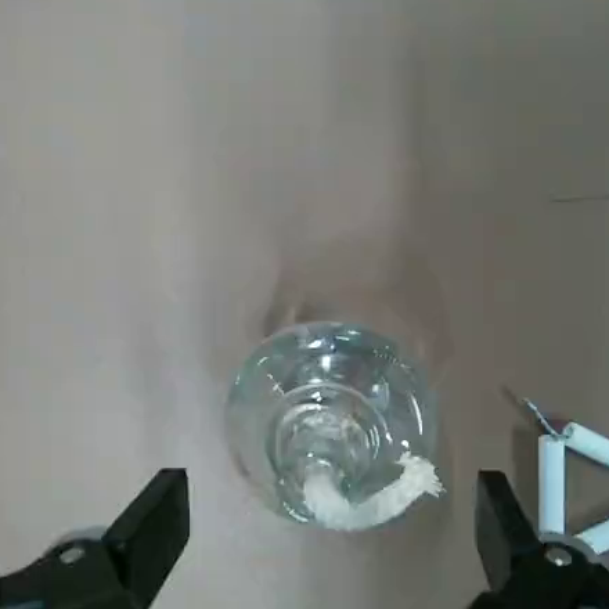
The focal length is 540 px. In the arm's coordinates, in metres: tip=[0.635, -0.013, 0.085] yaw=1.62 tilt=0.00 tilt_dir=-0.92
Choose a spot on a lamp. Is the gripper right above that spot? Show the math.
Lamp: pixel (328, 421)
Where the gripper would land: (336, 477)
Gap right in the image ≈ -0.006 m
Gap up in the image ≈ 0.002 m
Image right, in the arm's axes = (cos(yaw), sin(yaw)) = (cos(1.62), sin(1.62)) = (-0.049, 0.999)
Image up, in the arm's axes = (-sin(yaw), cos(yaw)) = (-0.999, -0.049)
Move = gap right * image right + gap up * image up = -0.006 * (-0.049, 0.999) + 0.002 * (-0.999, -0.049) = (-0.002, -0.006) m
New position = tip + move = (0.635, -0.013) + (-0.002, -0.006) = (0.633, -0.019) m
Length of the move = sqrt((-0.002)^2 + (-0.006)^2) = 0.006 m
Lined up (within 0.02 m)? 0.006 < 0.02, so yes
